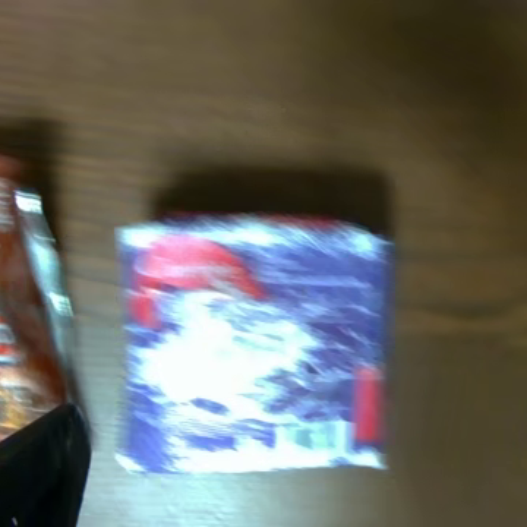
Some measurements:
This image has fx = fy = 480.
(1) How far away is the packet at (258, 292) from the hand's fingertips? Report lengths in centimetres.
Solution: 12.1
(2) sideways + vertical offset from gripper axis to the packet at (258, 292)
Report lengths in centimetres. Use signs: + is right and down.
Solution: [-1.8, 3.0]
